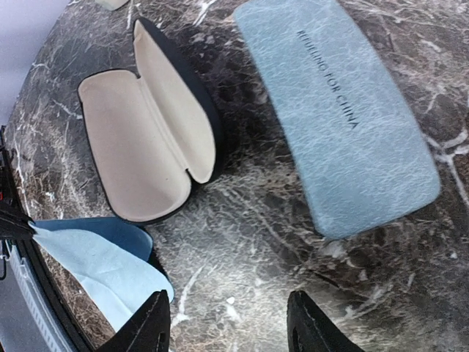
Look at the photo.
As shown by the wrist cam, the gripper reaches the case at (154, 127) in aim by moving up.
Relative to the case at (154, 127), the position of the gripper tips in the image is lower.
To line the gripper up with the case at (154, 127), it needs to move 6.0 cm to the left.
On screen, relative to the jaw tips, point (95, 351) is lower.
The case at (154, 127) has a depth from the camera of 19.4 cm.
